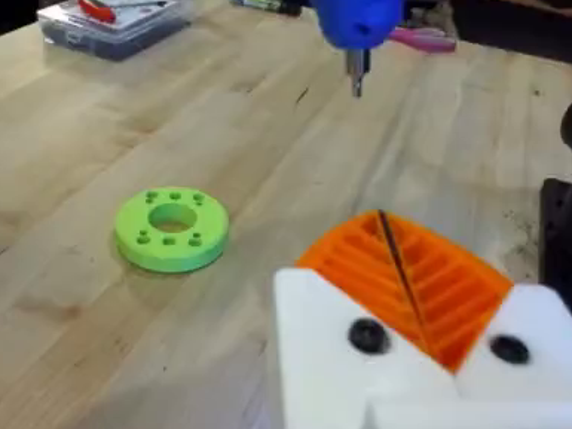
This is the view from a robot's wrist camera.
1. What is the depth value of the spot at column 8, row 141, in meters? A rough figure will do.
Approximately 0.51m.
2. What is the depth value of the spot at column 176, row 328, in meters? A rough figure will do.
Approximately 0.36m.
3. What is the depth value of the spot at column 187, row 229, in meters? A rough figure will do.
Approximately 0.44m.
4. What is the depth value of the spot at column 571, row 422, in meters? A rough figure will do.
Approximately 0.09m.
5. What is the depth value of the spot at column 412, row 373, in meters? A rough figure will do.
Approximately 0.11m.
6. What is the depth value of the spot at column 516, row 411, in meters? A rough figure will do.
Approximately 0.09m.
